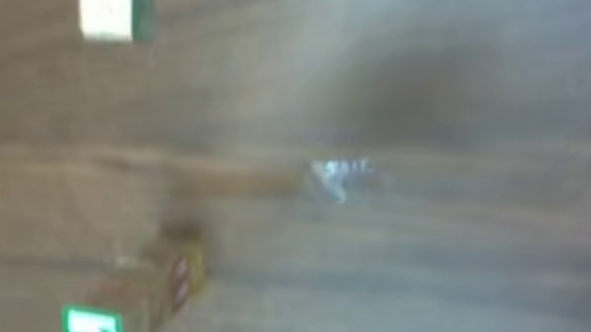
Query: Say the depth of the surface at 481,61. Use centimeters. Answer in a sentence.
Result: The depth is 34.4 cm.
Query: Say the depth of the surface at 471,330. Use centimeters. Answer in a sentence.
Result: The depth is 36.8 cm.
Query: Say the depth of the surface at 103,151. Use centimeters. Answer in a sentence.
Result: The depth is 39.3 cm.
Query: Say the depth of the surface at 372,139. Use centimeters. Answer in a sentence.
Result: The depth is 36.0 cm.
Query: Say the depth of the surface at 585,228. Use centimeters. Answer in a sentence.
Result: The depth is 34.9 cm.
